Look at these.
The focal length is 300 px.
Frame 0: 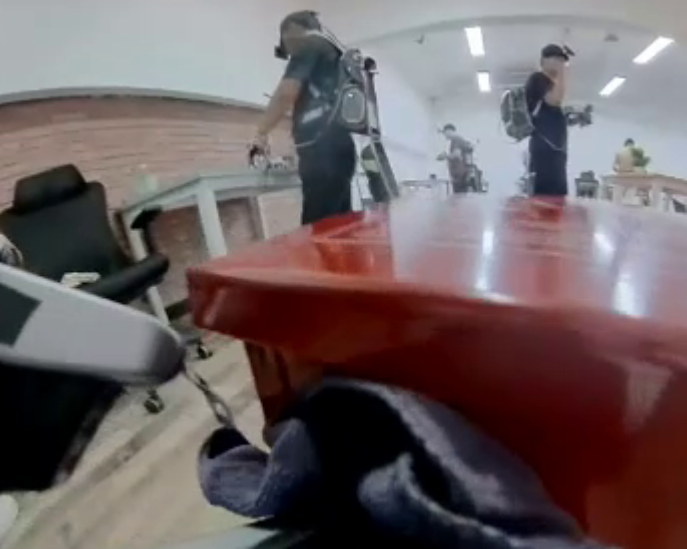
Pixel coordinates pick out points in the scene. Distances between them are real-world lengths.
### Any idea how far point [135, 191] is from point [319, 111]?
approximately 1.19 m

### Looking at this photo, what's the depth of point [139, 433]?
approximately 0.79 m

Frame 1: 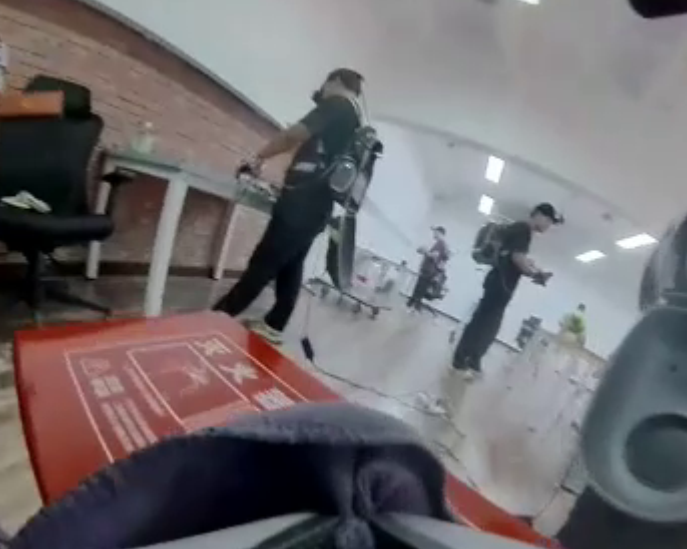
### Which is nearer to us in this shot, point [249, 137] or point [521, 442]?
point [521, 442]

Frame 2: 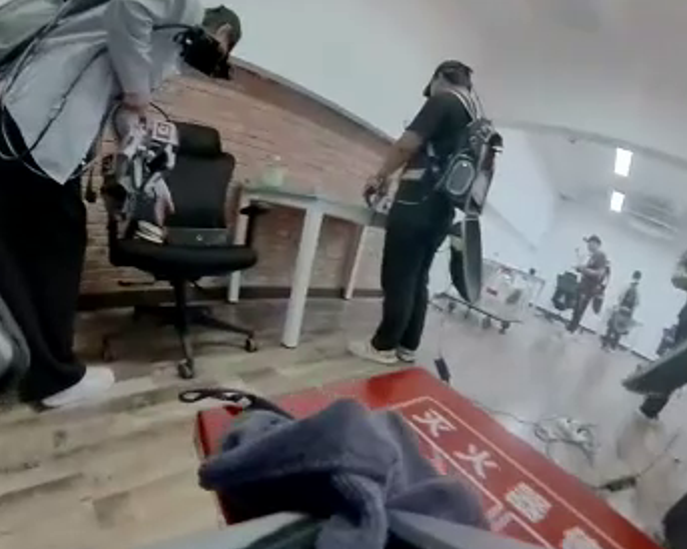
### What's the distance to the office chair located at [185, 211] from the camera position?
approximately 1.44 m

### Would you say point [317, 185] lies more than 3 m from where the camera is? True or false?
false

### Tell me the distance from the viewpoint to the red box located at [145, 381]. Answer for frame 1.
approximately 0.17 m

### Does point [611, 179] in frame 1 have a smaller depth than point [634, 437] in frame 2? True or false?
false

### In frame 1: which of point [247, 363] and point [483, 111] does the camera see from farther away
point [483, 111]

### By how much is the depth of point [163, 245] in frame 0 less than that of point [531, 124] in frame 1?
0.88 m

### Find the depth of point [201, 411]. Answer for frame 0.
approximately 0.88 m

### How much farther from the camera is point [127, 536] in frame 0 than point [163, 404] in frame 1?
0.28 m

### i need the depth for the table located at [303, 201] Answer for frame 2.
approximately 1.45 m

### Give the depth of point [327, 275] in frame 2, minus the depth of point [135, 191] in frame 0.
0.96 m

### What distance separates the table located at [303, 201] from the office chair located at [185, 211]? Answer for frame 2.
approximately 0.58 m

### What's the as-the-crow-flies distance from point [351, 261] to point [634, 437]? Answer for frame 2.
approximately 2.60 m

